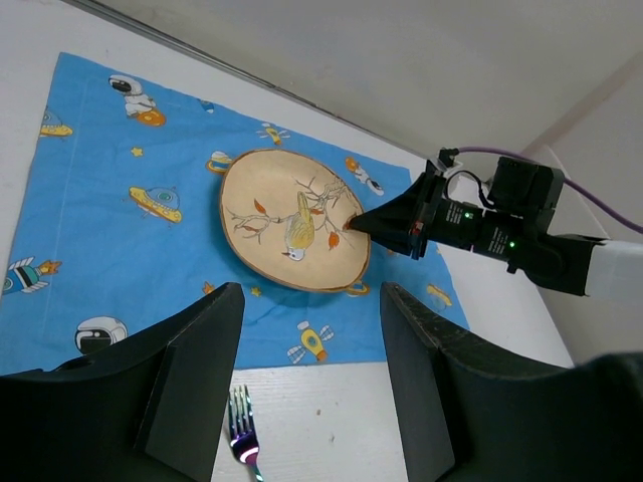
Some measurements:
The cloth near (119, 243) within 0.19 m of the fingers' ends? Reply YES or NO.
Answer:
NO
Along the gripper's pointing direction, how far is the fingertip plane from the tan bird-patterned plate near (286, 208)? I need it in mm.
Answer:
approximately 258 mm
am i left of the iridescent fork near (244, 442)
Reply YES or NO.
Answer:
NO
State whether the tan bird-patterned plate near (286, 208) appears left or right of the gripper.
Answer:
left
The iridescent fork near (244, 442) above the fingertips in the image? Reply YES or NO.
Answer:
NO
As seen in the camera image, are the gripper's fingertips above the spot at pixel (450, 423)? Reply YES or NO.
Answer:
YES
